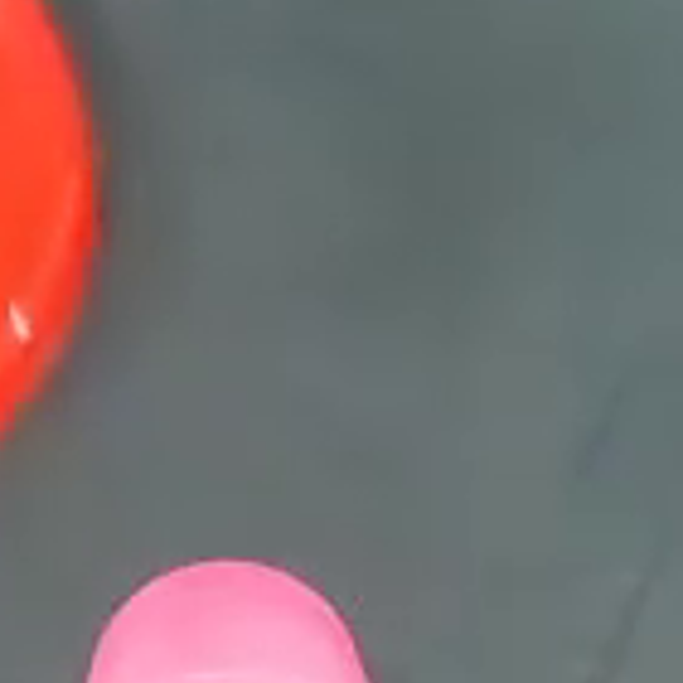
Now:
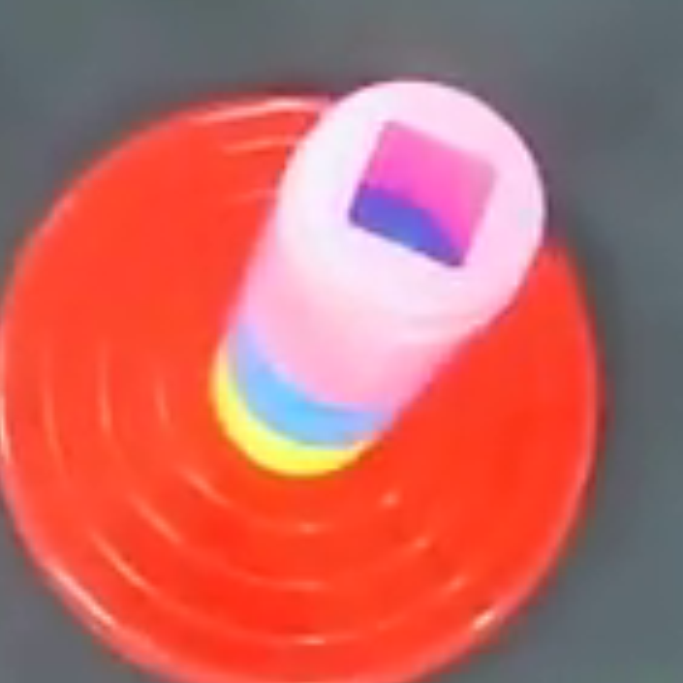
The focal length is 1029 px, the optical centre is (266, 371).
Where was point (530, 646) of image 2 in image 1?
[104, 357]
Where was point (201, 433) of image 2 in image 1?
out of view
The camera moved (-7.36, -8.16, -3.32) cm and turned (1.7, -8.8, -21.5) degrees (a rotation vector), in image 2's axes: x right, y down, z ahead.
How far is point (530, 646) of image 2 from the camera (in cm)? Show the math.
In image 1: (104, 357)
Lens distortion: too large to triangulate
Estimated depth ≈ 28.1 cm
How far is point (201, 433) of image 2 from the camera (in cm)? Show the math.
In image 1: out of view, so can't triangulate
Estimated depth ≈ 26.5 cm
